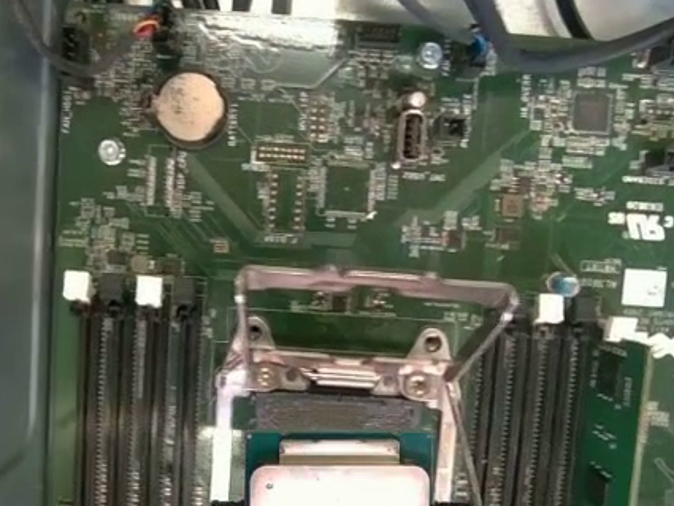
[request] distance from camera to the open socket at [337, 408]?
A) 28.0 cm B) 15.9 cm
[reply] B) 15.9 cm
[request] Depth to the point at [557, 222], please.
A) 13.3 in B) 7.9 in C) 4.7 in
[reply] B) 7.9 in
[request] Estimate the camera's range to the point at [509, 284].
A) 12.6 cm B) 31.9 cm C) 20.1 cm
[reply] C) 20.1 cm
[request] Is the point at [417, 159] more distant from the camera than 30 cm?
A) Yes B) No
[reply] B) No
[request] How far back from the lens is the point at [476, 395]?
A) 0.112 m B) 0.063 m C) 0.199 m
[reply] C) 0.199 m
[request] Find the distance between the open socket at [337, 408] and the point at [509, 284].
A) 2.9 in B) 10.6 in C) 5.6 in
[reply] A) 2.9 in
